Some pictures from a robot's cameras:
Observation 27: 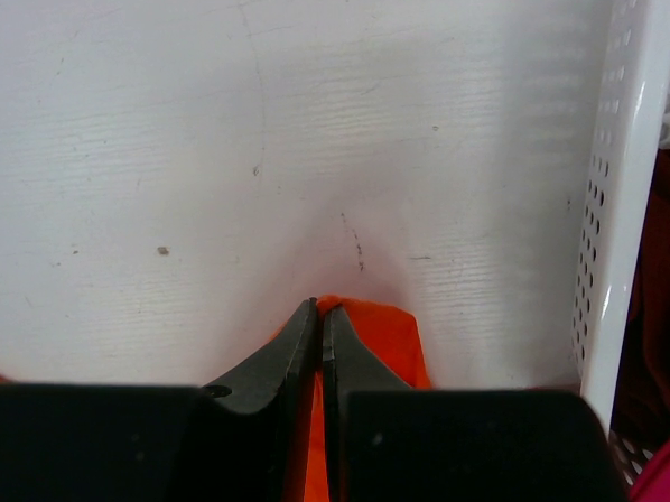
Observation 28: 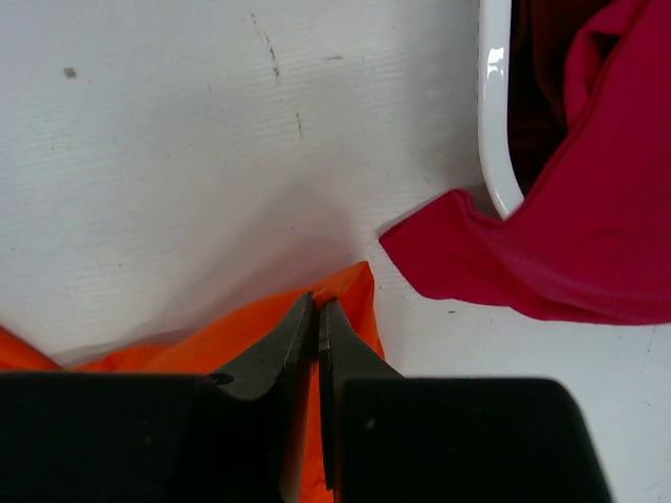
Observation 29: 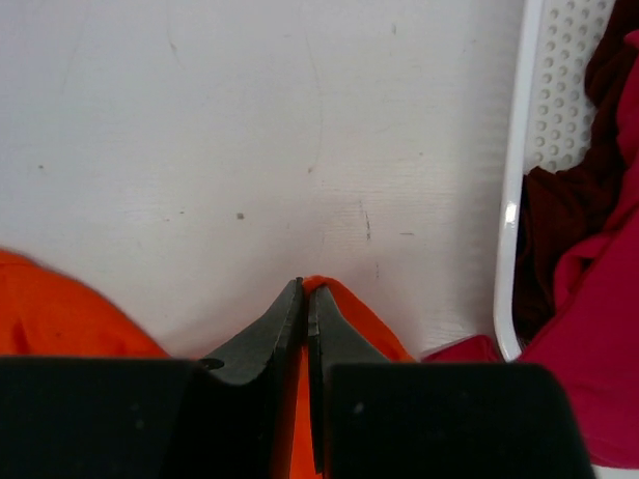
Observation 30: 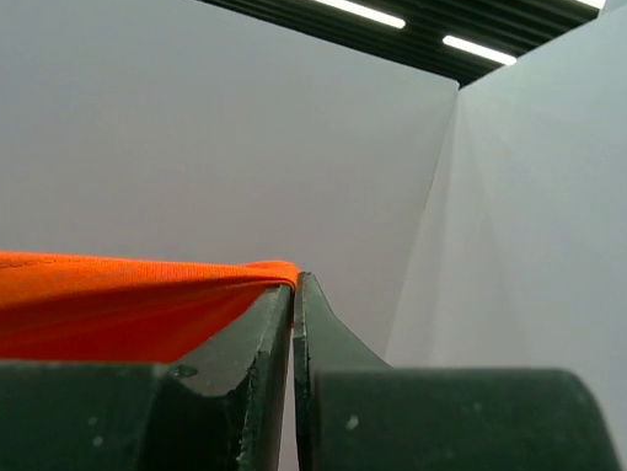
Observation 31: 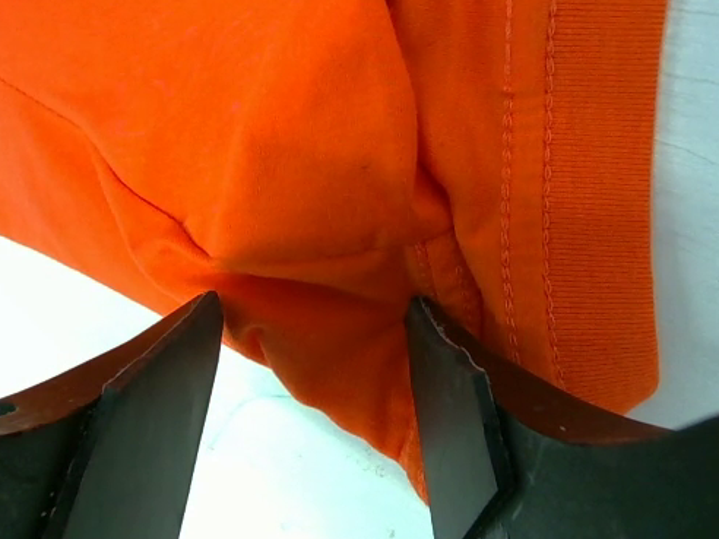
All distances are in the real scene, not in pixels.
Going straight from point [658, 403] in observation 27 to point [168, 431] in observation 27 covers 19.8 centimeters.
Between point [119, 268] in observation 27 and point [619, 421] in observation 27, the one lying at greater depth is point [119, 268] in observation 27.
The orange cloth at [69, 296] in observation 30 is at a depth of 14.5 centimeters.
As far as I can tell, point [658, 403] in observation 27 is 16.6 centimeters from the camera.
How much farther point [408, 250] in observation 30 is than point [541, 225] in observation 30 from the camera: 37.7 centimeters.
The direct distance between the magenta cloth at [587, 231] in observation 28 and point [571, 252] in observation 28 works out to 1.0 centimeters.
